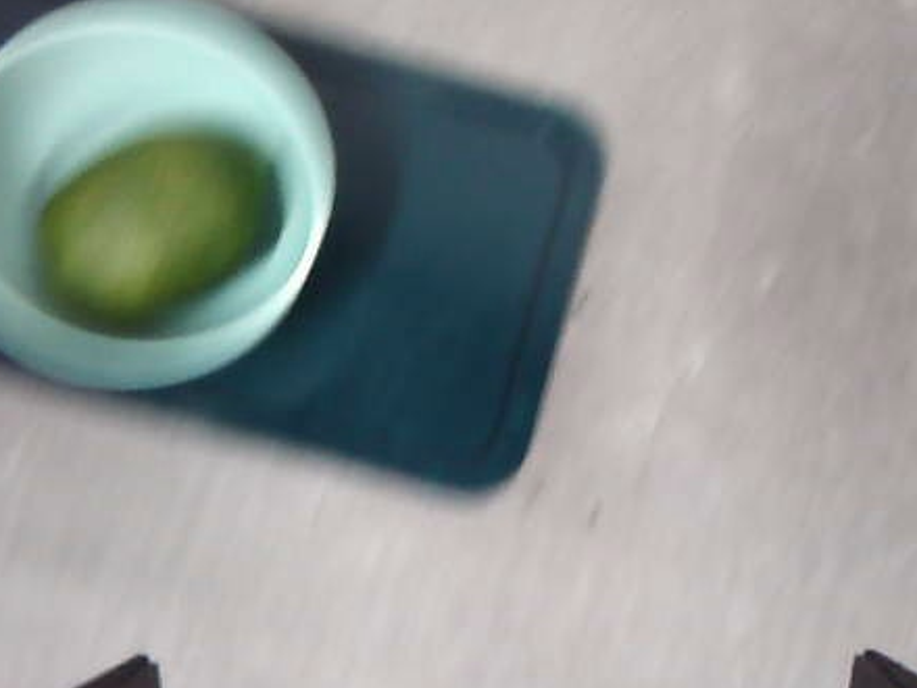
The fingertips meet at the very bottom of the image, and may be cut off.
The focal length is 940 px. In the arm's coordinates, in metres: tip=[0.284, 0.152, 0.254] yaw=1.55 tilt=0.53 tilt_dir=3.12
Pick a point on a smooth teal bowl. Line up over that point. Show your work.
Smooth teal bowl: pixel (115, 69)
Where the gripper would land: (501, 636)
Gap right in the picture ≈ -0.129 m
Gap up in the picture ≈ 0.183 m
Picture right, in the arm's axes = (cos(yaw), sin(yaw)) = (cos(1.55), sin(1.55)) = (0.021, 1.000)
Picture up, in the arm's axes = (-sin(yaw), cos(yaw)) = (-1.000, 0.021)
Move = gap right · picture right + gap up · picture up = -0.129 · (0.021, 1.000) + 0.183 · (-1.000, 0.021) = (-0.186, -0.125) m
Goal = tip + move = (0.284, 0.152) + (-0.186, -0.125) = (0.098, 0.027) m
Length of the move = √((-0.186)² + (-0.125)²) = 0.224 m
Lined up before the move (within 0.02 m)? 0.224 ≥ 0.02, so no
